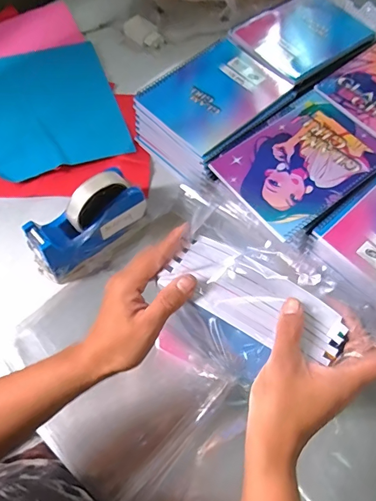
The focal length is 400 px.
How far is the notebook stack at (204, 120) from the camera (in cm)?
63.0
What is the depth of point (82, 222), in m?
0.49
